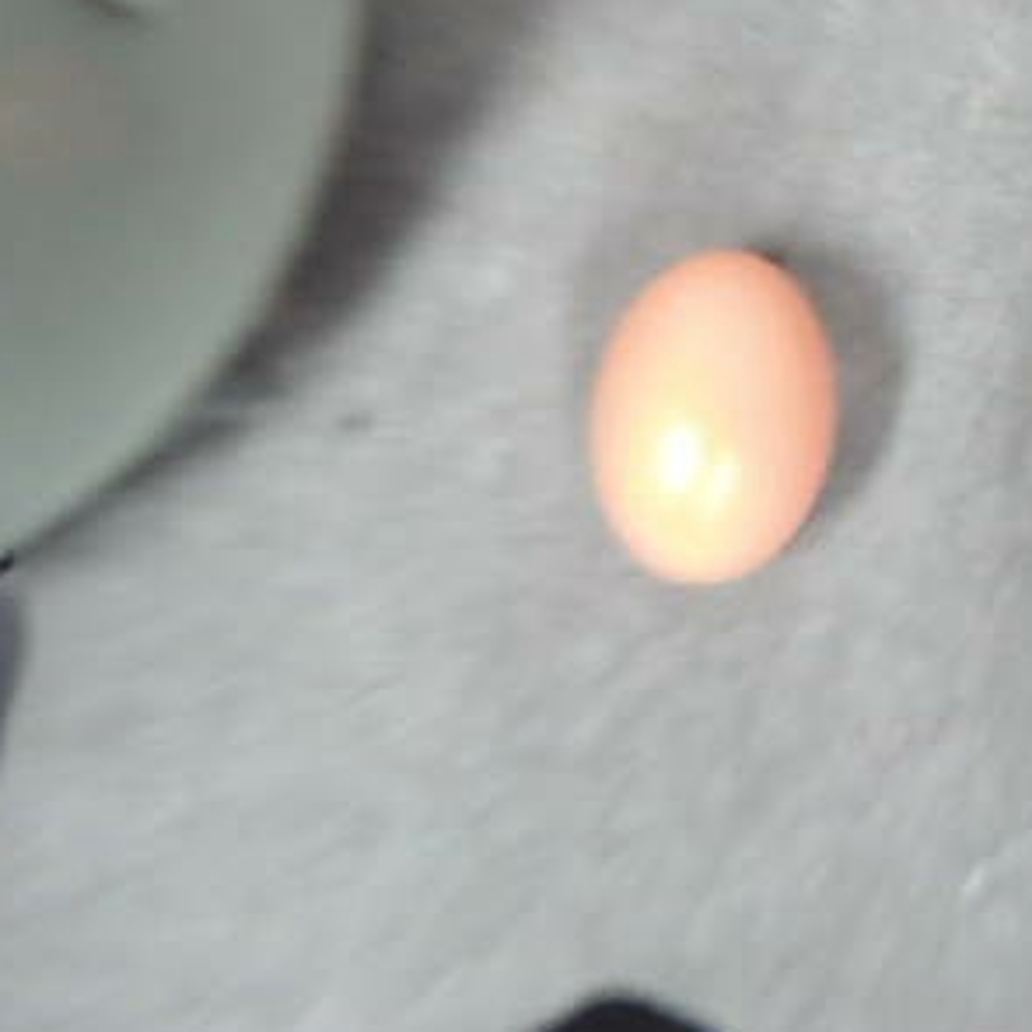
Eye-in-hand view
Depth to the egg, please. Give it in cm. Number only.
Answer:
26.8
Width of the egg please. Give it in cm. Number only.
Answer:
4.4
